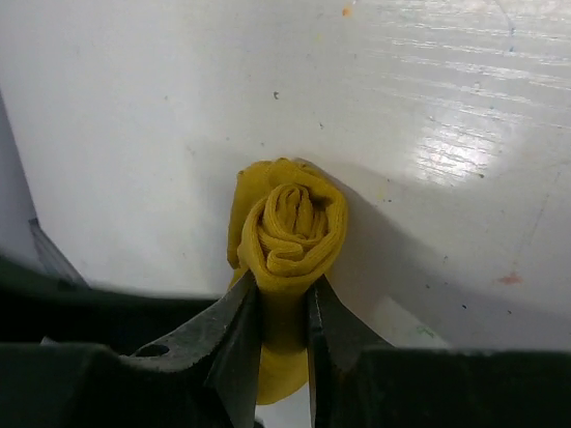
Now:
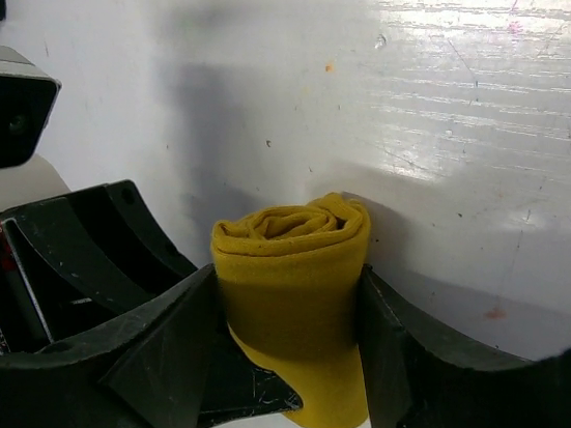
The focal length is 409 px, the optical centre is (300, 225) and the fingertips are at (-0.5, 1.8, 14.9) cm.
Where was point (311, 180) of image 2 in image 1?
[320, 137]
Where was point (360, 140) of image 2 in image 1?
[376, 93]
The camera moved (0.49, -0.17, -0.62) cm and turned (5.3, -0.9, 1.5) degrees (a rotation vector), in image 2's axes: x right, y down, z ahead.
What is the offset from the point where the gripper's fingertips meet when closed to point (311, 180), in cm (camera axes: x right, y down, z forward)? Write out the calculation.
Match in image 1: (320, 137)
Lens distortion: small
With the camera's turn undone = (320, 137) rotated by (-5.3, 0.9, -1.5) degrees = (324, 175)
Shift in x = 324 − 311 = 13 px
Pixels from centre = 324 − 300 = 24 px
Depth = (focal length × move right − pixels from centre × move ahead) / shift = (409 × 0.49 − 24 × (-0.62)) / 13 = (200.41 − (-14.88)) / 13 = 215.29 / 13 = 16.6 cm
Right of the camera = (x − centre x) × depth / focal length = (311 − 300) × 16.6 / 409 = 0.4 cm
Down from the camera = (y − centre y) × depth / focal length = (180 − 225) × 16.6 / 409 = -1.8 cm
From the fingertips = (right, down, depth) − fingertips = (0.4, -1.8, 16.6) − (-0.5, 1.8, 14.9) = (0.9, -3.6, 1.7) cm
Between the fingers? no
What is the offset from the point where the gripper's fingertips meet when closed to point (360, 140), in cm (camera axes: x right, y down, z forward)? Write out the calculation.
Match in image 1: (376, 93)
Lens distortion: small
With the camera's turn undone = (376, 93) rotated by (-5.3, 0.9, -1.5) degrees = (378, 131)
Shift in x = 378 − 360 = 18 px
Pixels from centre = 378 − 300 = 78 px
Depth = (focal length × move right − pixels from centre × move ahead) / shift = (409 × 0.49 − 78 × (-0.62)) / 18 = (200.41 − (-48.36)) / 18 = 248.77 / 18 = 13.8 cm
Right of the camera = (x − centre x) × depth / focal length = (360 − 300) × 13.8 / 409 = 2.0 cm
Down from the camera = (y − centre y) × depth / focal length = (140 − 225) × 13.8 / 409 = -2.9 cm
From the fingertips = (right, down, depth) − fingertips = (2.0, -2.9, 13.8) − (-0.5, 1.8, 14.9) = (2.5, -4.7, -1.1) cm
Between the fingers? no
